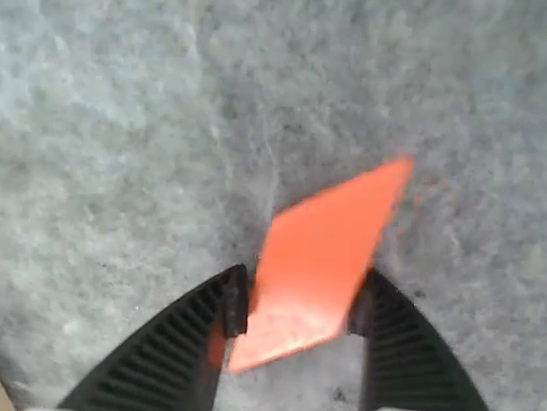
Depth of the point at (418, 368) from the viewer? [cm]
8.9cm, roughly.
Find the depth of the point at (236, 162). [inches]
Approximately 4.4in.
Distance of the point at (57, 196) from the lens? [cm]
It's roughly 11.6cm from the lens.
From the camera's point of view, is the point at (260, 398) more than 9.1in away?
no
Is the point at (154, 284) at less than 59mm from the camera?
no
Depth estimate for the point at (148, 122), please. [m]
Around 0.108m.
